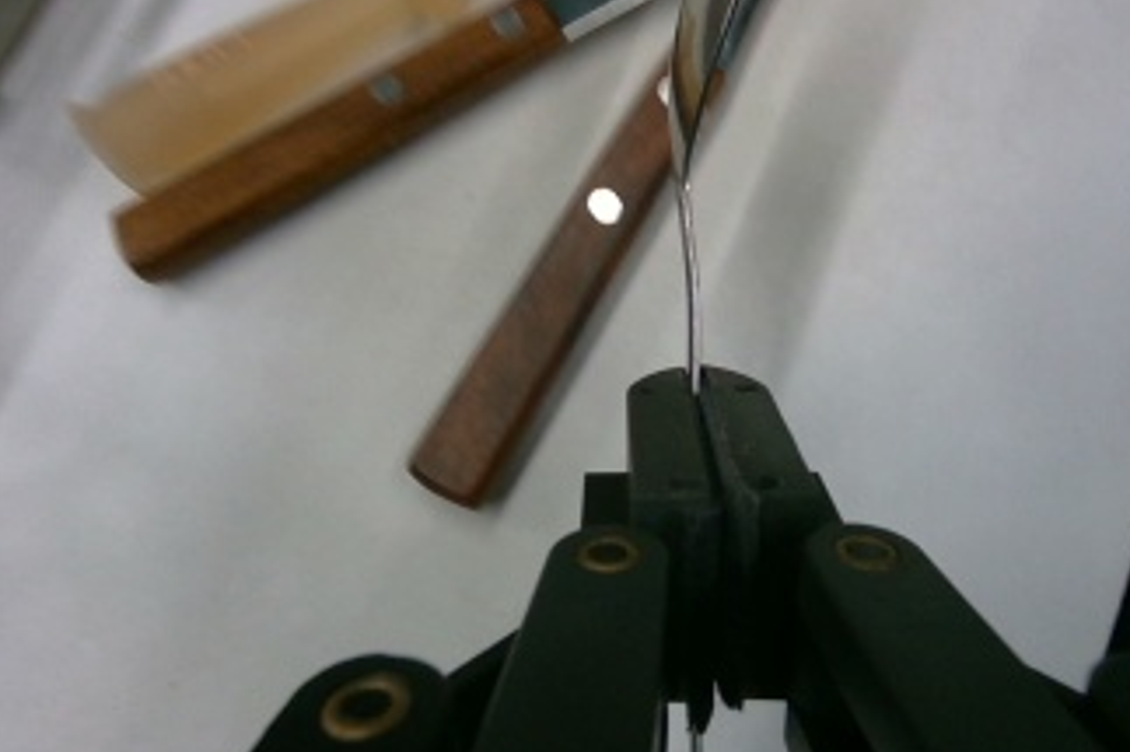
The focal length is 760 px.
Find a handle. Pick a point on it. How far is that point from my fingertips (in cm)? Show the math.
Where the fingertips would meet: at (693, 428), depth ≈ 11.4 cm
Handle: at (201, 215), depth ≈ 14.8 cm
Forward = object depth - fingertip depth = 14.8 - 11.4 = 3.4 cm
Right of the fingertips ≈ -9.3 cm
Down from the fingertips ≈ -3.9 cm
Total distance = √(forward² + right² + down²) = √(3.4² + (-9.3)² + (-3.9)²) = 10.6 cm
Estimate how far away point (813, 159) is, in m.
0.154
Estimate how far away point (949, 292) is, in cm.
14.8
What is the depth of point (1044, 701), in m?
0.053
